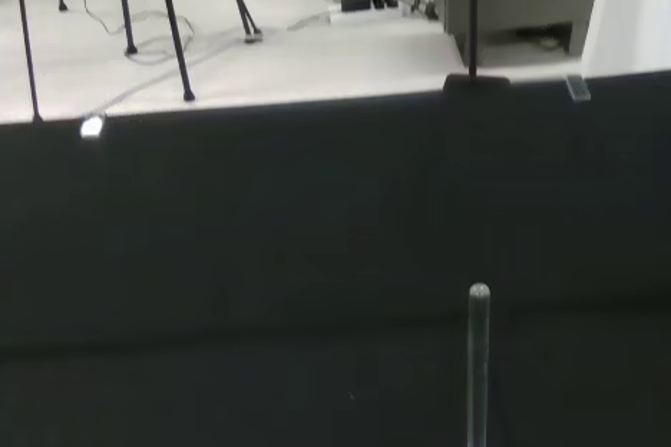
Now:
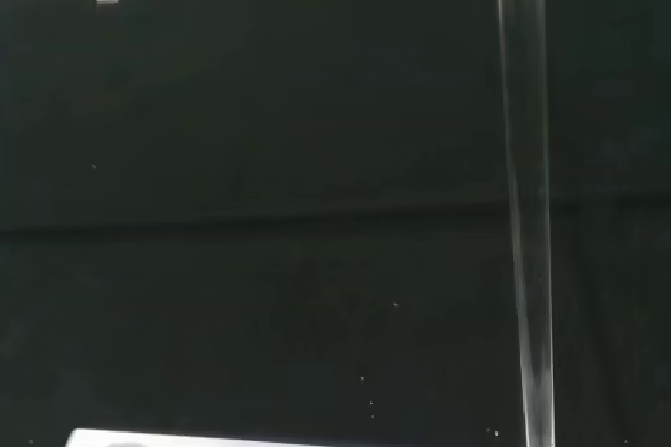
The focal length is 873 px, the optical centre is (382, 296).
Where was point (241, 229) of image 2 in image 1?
[227, 339]
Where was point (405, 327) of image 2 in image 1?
[360, 414]
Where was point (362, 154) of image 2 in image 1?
[316, 272]
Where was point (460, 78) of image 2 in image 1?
[389, 204]
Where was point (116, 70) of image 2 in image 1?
[107, 201]
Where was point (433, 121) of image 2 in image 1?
[370, 242]
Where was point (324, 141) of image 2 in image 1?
[286, 261]
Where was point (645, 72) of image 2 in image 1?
[530, 198]
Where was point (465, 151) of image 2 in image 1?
[396, 268]
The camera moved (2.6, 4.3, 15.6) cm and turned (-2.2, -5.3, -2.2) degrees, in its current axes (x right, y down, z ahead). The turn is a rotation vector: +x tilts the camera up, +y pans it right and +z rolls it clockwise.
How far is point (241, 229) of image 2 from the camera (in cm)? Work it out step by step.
Match in image 1: (227, 339)
Lens distortion: small
Corrected for the turn = (227, 339) rotated by (2.2, 5.3, 2.2) degrees = (308, 301)
Disparity in y = 301 - 229 = 72 px
Pixels from centre = 301 - 296 = 5 px
Depth = (focal length × move down - pixels from centre × move ahead) / disparity = (873 × 4.3 - 5 × 15.6) / 72 = (3753.9 - 78) / 72 = 3675.9 / 72 = 51.1 cm
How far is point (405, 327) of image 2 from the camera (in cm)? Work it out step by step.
Match in image 1: (360, 414)
Lens distortion: small
Corrected for the turn = (360, 414) rotated by (2.2, 5.3, 2.2) degrees = (437, 381)
Disparity in y = 381 - 327 = 54 px
Pixels from centre = 381 - 296 = 85 px
Depth = (focal length × move down - pixels from centre × move ahead) / disparity = (873 × 4.3 - 85 × 15.6) / 54 = (3753.9 - 1326) / 54 = 2427.9 / 54 = 45.0 cm
